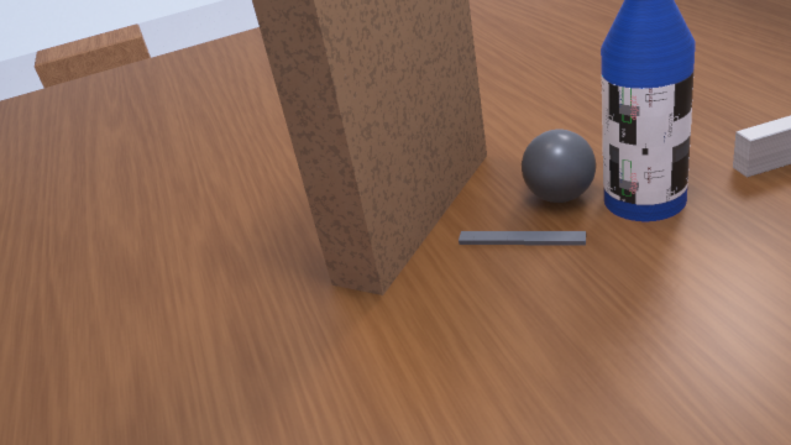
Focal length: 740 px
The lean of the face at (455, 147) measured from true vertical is 0 deg.
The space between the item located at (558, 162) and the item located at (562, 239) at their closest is 1.2 in.
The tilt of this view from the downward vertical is 57 deg.
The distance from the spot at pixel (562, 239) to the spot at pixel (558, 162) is 2.3 in.
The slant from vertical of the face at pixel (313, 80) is 0 deg.
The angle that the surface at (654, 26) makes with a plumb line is 26 deg.
